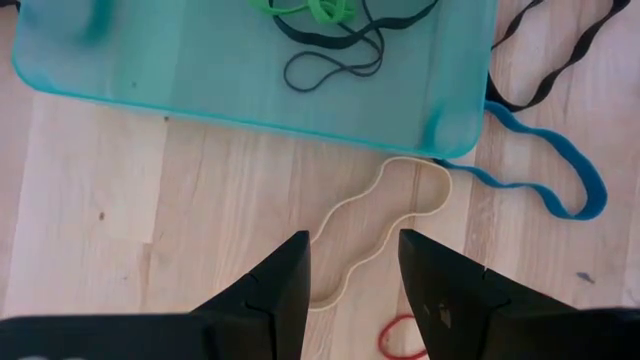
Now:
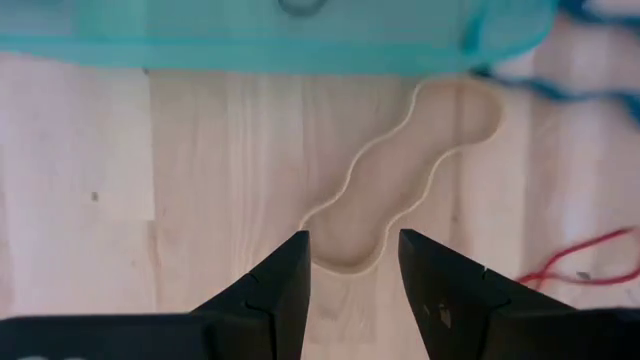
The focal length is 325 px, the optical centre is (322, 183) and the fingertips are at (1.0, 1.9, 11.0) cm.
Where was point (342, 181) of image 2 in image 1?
[318, 227]
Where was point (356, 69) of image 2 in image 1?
[339, 141]
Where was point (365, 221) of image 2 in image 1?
[333, 262]
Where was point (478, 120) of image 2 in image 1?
[431, 193]
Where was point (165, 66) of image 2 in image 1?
[182, 118]
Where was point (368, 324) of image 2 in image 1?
[325, 353]
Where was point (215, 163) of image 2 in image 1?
[212, 199]
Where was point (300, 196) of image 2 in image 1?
[281, 234]
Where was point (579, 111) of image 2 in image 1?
[507, 197]
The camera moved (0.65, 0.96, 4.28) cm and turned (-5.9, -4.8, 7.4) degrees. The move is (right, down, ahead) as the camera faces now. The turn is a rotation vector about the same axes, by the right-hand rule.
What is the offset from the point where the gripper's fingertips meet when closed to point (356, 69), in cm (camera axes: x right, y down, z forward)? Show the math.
Same point in image 1: (339, 141)
Lens distortion: small
With the camera's turn undone = (339, 141) rotated by (5.9, 4.8, -7.4) degrees = (359, 102)
Shift in y = 102 - 69 = 33 px
Pixels from centre = 102 - 183 = -81 px
Depth = (focal length * move down - pixels from centre * move ahead) / shift = (325 * 0.96 - (-81) * 4.28) / 33 = (312 - (-346.68)) / 33 = 658.68 / 33 = 20.0 cm
Right of the camera = (x - centre x) * depth / focal length = (356 - 322) * 20.0 / 325 = 2.1 cm
Down from the camera = (y - centre y) * depth / focal length = (69 - 183) * 20.0 / 325 = -7.0 cm
From the fingertips = (right, down, depth) - fingertips = (2.1, -7.0, 20.0) - (1.0, 1.9, 11.0) = (1.1, -8.9, 9.0) cm
Between the fingers? no
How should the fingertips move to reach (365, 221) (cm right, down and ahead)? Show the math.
Same point in image 1: (333, 262)
Lens distortion: small
With the camera's turn undone = (333, 262) rotated by (5.9, 4.8, -7.4) degrees = (368, 224)
Shift in x = 368 - 365 = 3 px, too small to triangulate
Depth: about 20.3 cm
Right of the camera = (x - centre x) * depth / focal length = (365 - 322) * 20.3 / 325 = 2.7 cm
Down from the camera = (y - centre y) * depth / focal length = (221 - 183) * 20.3 / 325 = 2.4 cm
From the fingertips = (right, down, depth) - fingertips = (2.7, 2.4, 20.3) - (1.0, 1.9, 11.0) = (1.7, 0.5, 9.3) cm
Between the fingers? no
